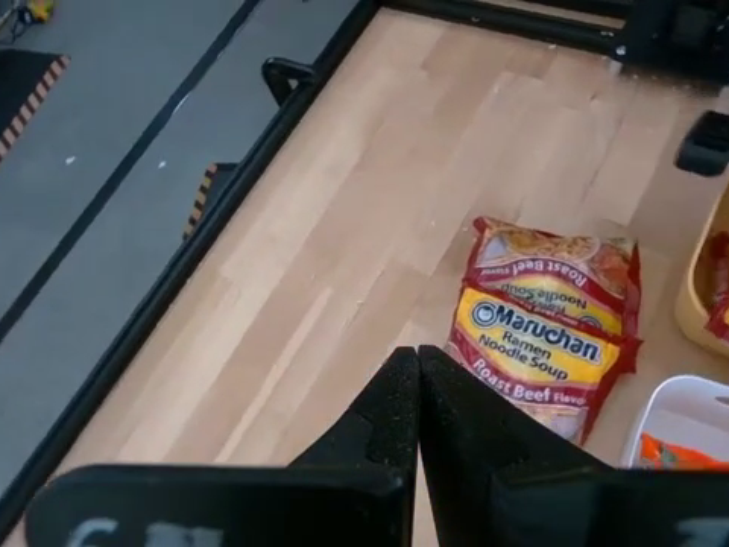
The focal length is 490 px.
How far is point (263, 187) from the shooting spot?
0.576 metres

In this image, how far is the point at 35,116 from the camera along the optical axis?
6.863 feet

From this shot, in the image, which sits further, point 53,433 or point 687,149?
point 53,433

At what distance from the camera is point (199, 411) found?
1.633 ft

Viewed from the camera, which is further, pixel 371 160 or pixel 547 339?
pixel 371 160

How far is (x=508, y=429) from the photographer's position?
6.7 cm

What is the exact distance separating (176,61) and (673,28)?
2.014 m

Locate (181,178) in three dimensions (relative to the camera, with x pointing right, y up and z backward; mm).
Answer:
(-655, 340, -1766)

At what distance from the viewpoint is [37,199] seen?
6.157 feet

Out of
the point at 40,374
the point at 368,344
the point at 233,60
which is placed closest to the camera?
the point at 368,344

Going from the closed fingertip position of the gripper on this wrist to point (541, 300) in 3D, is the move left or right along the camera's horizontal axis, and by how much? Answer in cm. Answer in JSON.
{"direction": "right", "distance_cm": 13.3}

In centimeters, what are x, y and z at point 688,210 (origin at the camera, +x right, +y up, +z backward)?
(29.8, 5.8, -44.6)

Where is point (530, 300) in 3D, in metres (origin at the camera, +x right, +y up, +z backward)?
(0.135, -0.022, -0.398)

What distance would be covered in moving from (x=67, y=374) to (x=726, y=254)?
67.16 inches

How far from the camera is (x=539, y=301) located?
1.305ft

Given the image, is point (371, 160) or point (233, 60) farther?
point (233, 60)

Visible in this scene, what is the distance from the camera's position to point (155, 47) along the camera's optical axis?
2.113m

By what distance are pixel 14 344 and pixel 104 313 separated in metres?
0.337

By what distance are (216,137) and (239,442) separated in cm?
155.7

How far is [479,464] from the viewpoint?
62 mm

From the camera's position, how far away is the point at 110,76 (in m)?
2.101

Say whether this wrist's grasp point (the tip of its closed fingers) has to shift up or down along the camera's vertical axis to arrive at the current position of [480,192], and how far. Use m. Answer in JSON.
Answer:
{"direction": "up", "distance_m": 0.103}

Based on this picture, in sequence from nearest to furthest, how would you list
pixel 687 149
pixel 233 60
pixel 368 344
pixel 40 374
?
pixel 687 149 < pixel 368 344 < pixel 40 374 < pixel 233 60

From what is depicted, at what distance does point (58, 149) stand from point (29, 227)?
35.5 centimetres

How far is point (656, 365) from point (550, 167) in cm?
21.2

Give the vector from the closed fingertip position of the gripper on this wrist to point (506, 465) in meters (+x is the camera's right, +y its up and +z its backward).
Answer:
(0.006, -0.003, 0.051)

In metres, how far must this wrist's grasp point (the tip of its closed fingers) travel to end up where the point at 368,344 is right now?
0.374
